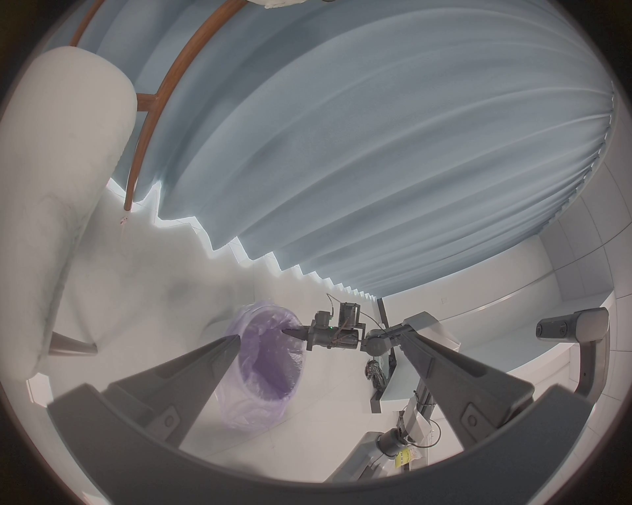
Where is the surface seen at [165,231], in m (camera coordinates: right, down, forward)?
(-0.515, -0.076, 0.461)

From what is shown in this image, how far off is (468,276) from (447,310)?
1.938 feet

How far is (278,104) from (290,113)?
4.7 centimetres

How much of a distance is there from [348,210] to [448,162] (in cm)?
33.3

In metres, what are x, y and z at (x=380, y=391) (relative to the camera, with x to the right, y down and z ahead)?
(0.643, 1.389, 1.359)

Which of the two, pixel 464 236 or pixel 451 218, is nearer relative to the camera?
pixel 451 218

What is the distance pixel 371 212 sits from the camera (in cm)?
64.5

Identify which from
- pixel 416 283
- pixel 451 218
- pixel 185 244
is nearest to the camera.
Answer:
pixel 185 244

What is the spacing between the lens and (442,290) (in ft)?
6.963

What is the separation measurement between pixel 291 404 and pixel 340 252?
2.655ft

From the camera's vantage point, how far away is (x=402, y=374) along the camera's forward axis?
158.6cm

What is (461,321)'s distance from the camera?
1.898 meters

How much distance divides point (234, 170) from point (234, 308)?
49.3cm

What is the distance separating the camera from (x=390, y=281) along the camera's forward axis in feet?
5.505

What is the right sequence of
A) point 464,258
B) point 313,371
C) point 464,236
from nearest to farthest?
point 313,371 < point 464,236 < point 464,258

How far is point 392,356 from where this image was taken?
2167mm

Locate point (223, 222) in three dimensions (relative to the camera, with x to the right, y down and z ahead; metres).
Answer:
(-0.307, -0.103, 0.520)

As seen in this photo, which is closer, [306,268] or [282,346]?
[282,346]

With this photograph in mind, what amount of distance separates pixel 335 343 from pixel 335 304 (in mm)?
975

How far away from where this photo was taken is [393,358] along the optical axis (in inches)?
84.56

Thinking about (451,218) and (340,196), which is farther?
(451,218)

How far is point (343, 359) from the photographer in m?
1.120

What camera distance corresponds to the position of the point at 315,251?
781mm
